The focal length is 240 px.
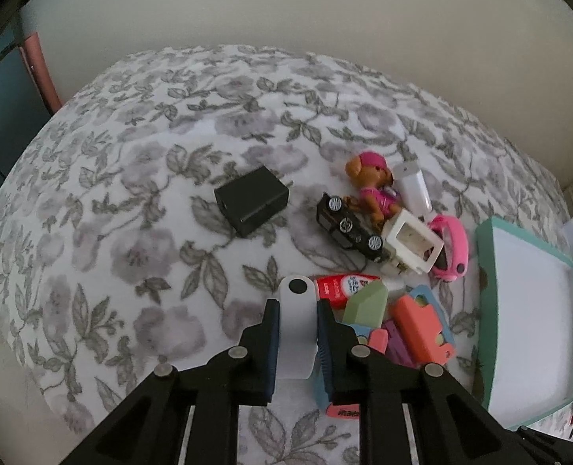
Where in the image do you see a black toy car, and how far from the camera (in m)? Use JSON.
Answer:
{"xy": [347, 225], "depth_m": 0.182}

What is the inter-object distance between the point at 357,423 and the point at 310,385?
5.2 cm

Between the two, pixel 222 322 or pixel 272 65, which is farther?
pixel 272 65

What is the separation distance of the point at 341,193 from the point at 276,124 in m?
0.12

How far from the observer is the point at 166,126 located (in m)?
0.28

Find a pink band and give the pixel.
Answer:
[452,249]

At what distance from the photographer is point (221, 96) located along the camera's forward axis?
0.31 metres

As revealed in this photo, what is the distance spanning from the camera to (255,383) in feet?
0.21

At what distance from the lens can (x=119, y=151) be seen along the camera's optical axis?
0.26 metres

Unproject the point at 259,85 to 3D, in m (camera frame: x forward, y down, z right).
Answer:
(0.322, -0.225, -0.042)

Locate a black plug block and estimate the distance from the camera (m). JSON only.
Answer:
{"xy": [253, 202], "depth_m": 0.191}

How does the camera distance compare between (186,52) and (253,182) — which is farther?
(186,52)

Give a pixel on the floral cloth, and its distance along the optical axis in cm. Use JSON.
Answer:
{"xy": [138, 249], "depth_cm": 19.5}

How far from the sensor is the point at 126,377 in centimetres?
14.2

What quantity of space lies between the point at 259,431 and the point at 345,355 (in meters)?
0.12

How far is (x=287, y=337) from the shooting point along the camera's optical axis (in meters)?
0.11

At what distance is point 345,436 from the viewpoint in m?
0.13

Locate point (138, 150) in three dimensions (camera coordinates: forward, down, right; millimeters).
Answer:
(253, -105, -186)

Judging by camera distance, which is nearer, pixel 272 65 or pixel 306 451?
pixel 306 451

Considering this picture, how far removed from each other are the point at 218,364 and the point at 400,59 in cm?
54.4

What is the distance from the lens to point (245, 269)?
0.19 metres
